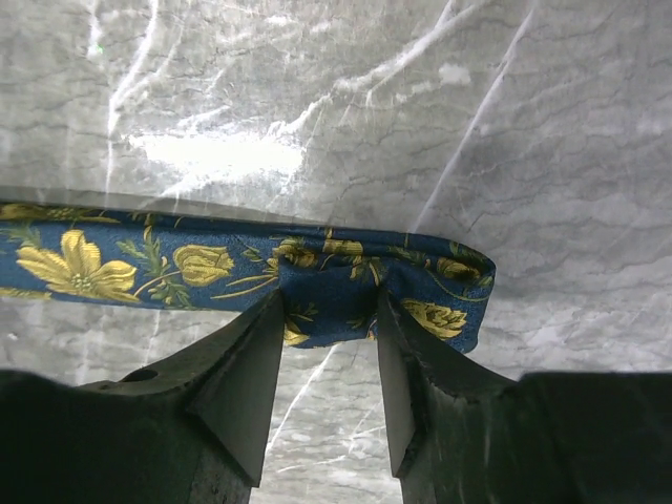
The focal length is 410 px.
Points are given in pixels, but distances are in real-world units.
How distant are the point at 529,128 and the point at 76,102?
0.144 metres

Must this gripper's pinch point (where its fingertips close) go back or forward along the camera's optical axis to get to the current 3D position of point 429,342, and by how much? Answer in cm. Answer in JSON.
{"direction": "back", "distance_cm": 5.3}

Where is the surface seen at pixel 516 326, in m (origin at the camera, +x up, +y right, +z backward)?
(-0.030, 0.067, -0.161)

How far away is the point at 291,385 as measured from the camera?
0.196 meters

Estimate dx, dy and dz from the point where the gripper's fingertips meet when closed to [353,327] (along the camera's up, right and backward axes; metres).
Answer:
(-0.009, 0.009, 0.000)

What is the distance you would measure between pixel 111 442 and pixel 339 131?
10.4 cm

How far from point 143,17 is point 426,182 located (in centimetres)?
9.7

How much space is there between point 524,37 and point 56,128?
0.494 ft

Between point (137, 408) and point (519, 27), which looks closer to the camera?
point (137, 408)

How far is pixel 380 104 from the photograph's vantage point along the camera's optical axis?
123mm

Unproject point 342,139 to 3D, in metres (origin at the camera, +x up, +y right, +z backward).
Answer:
(0.035, 0.000, -0.130)

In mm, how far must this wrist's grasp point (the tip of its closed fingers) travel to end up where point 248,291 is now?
30

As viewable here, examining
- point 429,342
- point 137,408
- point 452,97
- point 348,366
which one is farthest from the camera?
point 348,366

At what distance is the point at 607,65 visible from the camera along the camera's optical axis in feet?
0.363

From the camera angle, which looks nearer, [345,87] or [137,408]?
[137,408]

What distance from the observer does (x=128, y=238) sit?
5.57 inches

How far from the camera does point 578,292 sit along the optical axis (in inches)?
5.89

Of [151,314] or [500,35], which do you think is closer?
[500,35]

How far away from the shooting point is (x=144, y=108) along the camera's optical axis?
5.21 inches

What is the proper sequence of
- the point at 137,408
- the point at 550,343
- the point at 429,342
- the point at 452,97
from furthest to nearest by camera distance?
1. the point at 550,343
2. the point at 452,97
3. the point at 429,342
4. the point at 137,408

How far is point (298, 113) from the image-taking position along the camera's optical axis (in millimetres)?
127

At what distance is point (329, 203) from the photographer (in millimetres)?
142

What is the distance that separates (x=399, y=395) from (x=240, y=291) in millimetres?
83

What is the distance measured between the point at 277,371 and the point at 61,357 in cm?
14.1

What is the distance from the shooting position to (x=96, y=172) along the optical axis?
0.147 m

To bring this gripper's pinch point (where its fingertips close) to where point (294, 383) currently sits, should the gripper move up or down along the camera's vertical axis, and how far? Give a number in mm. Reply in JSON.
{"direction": "down", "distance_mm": 45}

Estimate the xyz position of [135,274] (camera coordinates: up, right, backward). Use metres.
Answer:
(-0.009, -0.075, -0.149)
